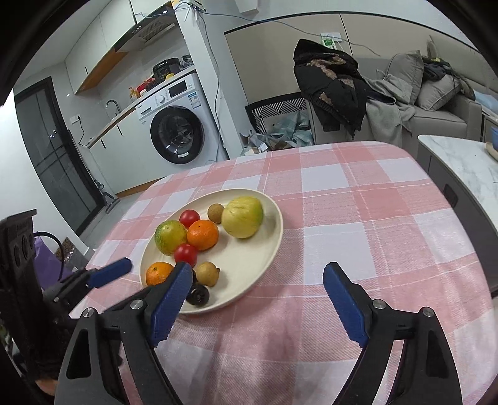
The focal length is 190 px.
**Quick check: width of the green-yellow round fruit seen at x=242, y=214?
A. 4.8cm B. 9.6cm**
A.

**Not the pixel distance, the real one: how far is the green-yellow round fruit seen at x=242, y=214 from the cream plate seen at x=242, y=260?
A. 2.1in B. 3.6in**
A.

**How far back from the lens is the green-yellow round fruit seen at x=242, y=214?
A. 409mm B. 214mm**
B.

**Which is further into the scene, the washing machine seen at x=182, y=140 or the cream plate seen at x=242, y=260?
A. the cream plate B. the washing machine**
B.

